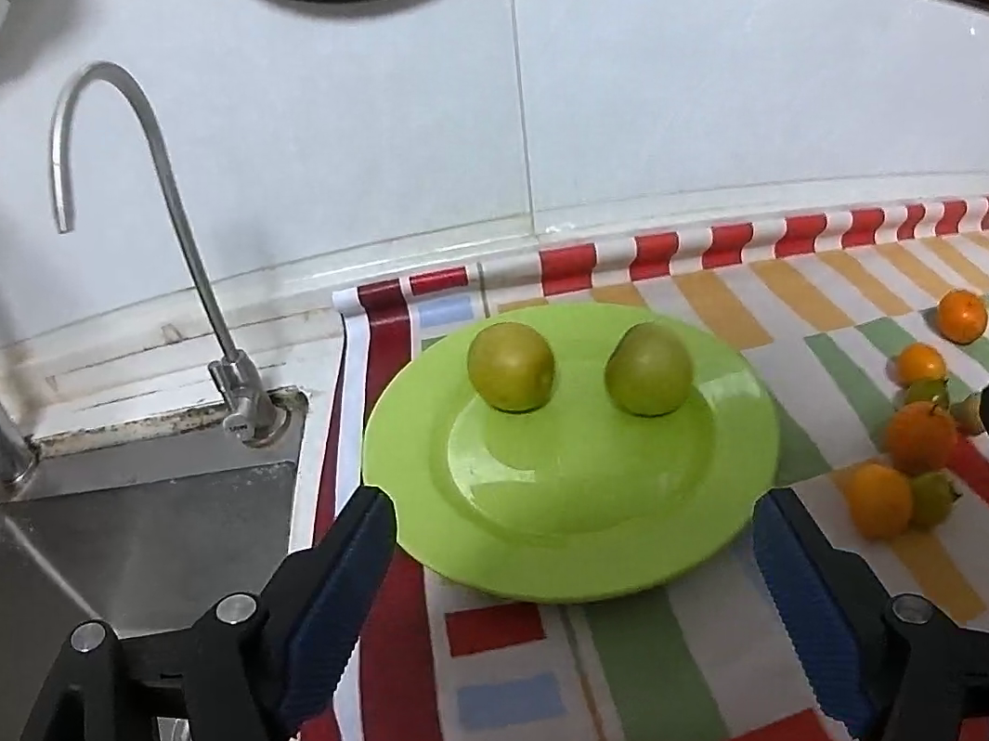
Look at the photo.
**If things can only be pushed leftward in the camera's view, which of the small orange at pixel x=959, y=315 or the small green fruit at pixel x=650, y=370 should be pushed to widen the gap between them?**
the small green fruit

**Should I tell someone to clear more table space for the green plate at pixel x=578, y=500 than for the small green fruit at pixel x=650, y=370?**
yes

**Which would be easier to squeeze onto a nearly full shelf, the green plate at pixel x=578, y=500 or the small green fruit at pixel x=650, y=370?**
the small green fruit

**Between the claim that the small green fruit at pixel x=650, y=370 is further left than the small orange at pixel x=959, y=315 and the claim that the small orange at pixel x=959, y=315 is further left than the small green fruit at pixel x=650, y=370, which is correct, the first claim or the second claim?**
the first claim

